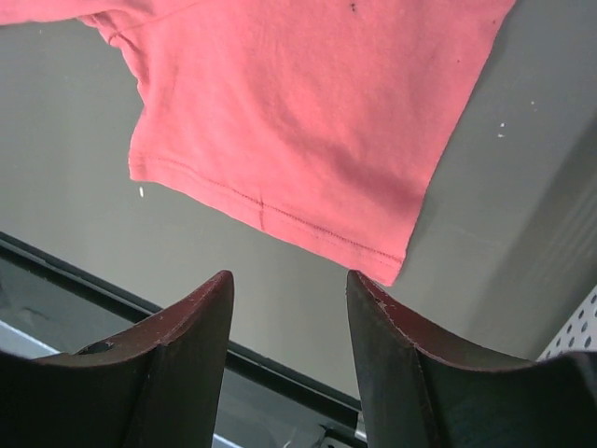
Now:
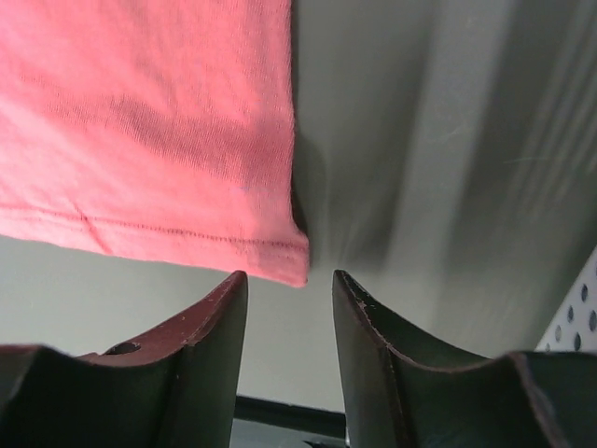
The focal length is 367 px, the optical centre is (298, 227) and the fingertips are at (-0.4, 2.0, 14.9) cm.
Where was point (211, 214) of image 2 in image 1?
[350, 223]
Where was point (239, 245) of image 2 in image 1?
[358, 248]
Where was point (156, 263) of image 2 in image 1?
[292, 246]
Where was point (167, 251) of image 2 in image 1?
[304, 240]
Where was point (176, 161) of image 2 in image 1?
[354, 188]
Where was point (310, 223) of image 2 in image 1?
[411, 247]
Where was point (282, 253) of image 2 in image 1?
[384, 261]
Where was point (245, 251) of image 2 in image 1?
[360, 254]
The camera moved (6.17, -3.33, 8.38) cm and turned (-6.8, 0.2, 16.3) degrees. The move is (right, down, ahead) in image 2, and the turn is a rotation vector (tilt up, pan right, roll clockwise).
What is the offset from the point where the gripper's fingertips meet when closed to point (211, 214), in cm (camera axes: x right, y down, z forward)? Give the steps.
Same point in image 1: (350, 223)
Lens distortion: small
Corrected for the turn = (350, 223) rotated by (6.8, -0.2, -16.3) degrees = (340, 165)
Shift in x = 340 - 211 = 129 px
Pixels from centre = 340 - 298 = 42 px
Depth = (focal length · move right - pixels from centre · move ahead) / shift = (367 · 6.17 - 42 · 8.38) / 129 = (2264.39 - 351.96) / 129 = 1912.43 / 129 = 14.8 cm
Right of the camera = (x - centre x) · depth / focal length = (211 - 298) · 14.8 / 367 = -3.5 cm
Down from the camera = (y - centre y) · depth / focal length = (214 - 227) · 14.8 / 367 = -0.5 cm
Offset = (right, down, depth) - fingertips = (-3.5, -0.5, 14.8) - (-0.4, 2.0, 14.9) = (-3.1, -2.5, -0.1) cm
Between the fingers? no
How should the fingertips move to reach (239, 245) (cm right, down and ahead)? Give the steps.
Same point in image 1: (358, 248)
Lens distortion: small
Corrected for the turn = (358, 248) rotated by (6.8, -0.2, -16.3) degrees = (354, 187)
Shift in x = 354 - 239 = 115 px
Pixels from centre = 354 - 298 = 56 px
Depth = (focal length · move right - pixels from centre · move ahead) / shift = (367 · 6.17 - 56 · 8.38) / 115 = (2264.39 - 469.28) / 115 = 1795.11 / 115 = 15.6 cm
Right of the camera = (x - centre x) · depth / focal length = (239 - 298) · 15.6 / 367 = -2.5 cm
Down from the camera = (y - centre y) · depth / focal length = (245 - 227) · 15.6 / 367 = 0.8 cm
Offset = (right, down, depth) - fingertips = (-2.5, 0.8, 15.6) - (-0.4, 2.0, 14.9) = (-2.1, -1.2, 0.7) cm
Between the fingers? maybe
